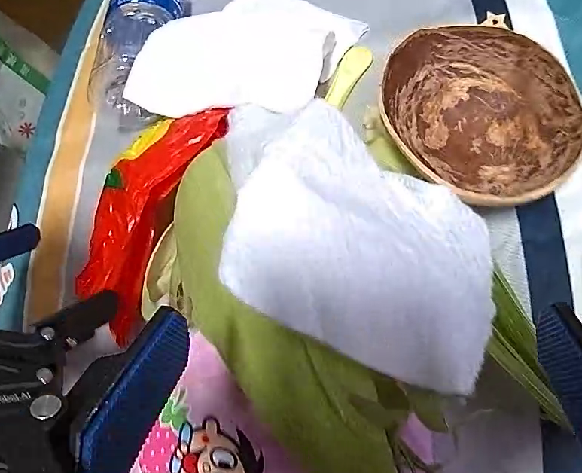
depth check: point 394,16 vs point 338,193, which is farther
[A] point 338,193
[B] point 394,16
B
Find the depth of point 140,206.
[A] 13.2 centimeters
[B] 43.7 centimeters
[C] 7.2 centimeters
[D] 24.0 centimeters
D
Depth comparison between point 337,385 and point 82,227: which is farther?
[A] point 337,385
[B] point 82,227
B
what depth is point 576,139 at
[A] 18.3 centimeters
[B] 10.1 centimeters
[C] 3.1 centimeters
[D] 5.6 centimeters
A
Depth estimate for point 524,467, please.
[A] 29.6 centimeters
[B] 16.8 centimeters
B
